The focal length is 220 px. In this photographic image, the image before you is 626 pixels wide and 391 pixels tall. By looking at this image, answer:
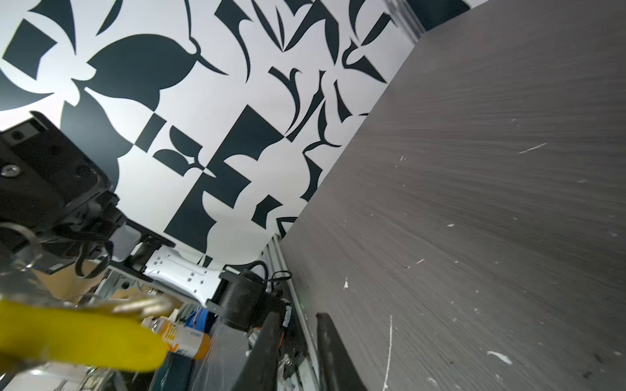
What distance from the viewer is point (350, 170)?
1.869ft

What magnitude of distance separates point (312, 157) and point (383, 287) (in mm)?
471

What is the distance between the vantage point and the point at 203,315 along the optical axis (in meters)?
0.728

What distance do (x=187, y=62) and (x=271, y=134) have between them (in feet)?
0.873

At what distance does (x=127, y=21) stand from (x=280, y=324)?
2.357ft

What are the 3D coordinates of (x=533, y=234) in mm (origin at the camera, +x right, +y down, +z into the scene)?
(212, 35, 227)

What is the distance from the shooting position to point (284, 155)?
0.683 m

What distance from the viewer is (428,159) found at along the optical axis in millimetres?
384

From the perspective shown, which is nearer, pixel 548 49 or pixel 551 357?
pixel 551 357

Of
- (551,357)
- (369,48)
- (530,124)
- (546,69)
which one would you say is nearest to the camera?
(551,357)

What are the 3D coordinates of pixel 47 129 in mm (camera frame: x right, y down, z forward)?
(-189, -45, 145)

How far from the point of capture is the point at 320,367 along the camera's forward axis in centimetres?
8.3

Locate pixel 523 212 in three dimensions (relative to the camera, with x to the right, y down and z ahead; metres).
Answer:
(0.217, 0.017, 0.242)

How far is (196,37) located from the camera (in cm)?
54.1

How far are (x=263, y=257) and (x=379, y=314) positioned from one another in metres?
0.472

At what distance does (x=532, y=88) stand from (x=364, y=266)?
321 mm

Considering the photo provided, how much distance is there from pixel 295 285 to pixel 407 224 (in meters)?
0.274

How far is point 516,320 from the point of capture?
7.98 inches

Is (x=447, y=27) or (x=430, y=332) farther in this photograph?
(x=447, y=27)

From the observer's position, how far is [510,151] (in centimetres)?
28.8

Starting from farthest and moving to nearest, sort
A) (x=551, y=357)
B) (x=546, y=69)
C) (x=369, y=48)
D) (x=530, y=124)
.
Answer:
(x=369, y=48) > (x=546, y=69) > (x=530, y=124) > (x=551, y=357)

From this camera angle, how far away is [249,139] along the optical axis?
2.096 feet

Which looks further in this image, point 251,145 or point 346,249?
point 251,145
